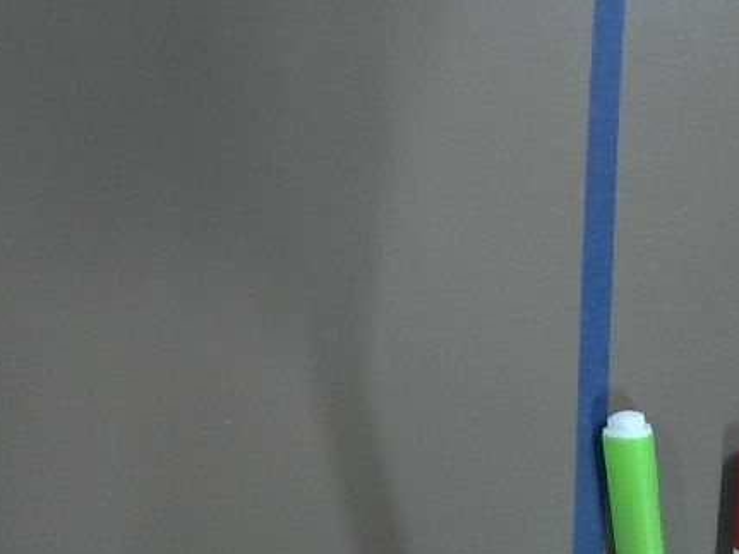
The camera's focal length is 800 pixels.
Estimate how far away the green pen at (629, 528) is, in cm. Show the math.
Actual span ~ 1.5 cm
Endpoints: (612, 530), (660, 525)
Apparent span = sqrt((660 - 612)**2 + (530 - 525)**2) = 48 px
Distance = focal length * actual span / apparent span = 800 * 1.5 / 48 = 25.0 cm
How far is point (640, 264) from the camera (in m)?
0.256
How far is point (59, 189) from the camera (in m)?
0.239
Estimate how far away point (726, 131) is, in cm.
25.9
